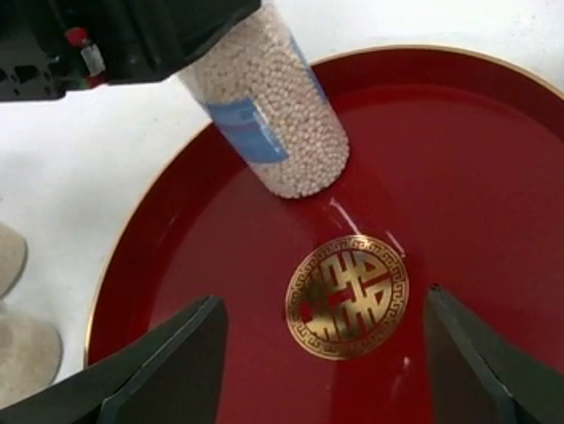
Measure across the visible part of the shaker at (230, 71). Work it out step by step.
Actual span ≈ 5.8 cm
Endpoints: (192, 94), (291, 37)
Span in the image = √((291 - 192)² + (94 - 37)²) = 114 px
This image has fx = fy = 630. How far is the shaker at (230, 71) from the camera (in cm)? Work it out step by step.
Depth = focal length · actual span / span in the image = 630 · 5.8 / 114 = 32.1 cm
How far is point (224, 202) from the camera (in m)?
0.40
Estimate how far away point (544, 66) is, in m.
0.36
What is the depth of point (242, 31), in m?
0.28
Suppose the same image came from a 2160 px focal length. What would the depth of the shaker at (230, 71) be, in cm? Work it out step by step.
Depth = focal length · actual span / span in the image = 2160 · 5.8 / 114 = 109.9 cm
